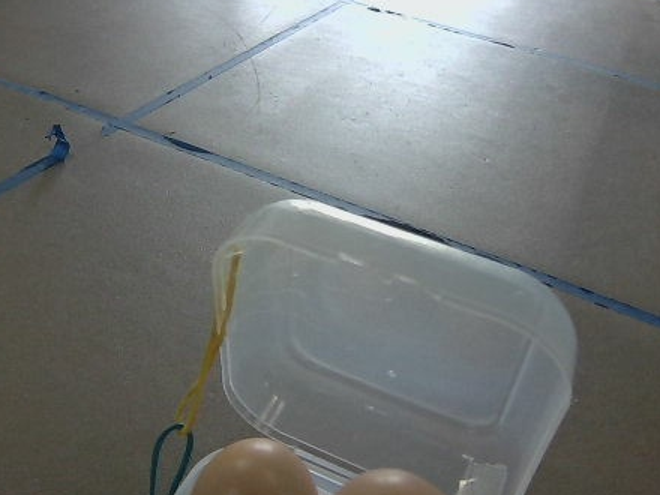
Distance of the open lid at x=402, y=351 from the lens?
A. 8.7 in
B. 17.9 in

A

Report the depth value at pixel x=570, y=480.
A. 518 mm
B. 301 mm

B

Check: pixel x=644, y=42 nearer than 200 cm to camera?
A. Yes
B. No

A

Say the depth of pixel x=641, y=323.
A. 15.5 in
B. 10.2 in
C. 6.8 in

A

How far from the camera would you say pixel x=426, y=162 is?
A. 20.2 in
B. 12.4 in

A

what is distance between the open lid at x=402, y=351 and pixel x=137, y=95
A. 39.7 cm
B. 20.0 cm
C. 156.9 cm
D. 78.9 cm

A

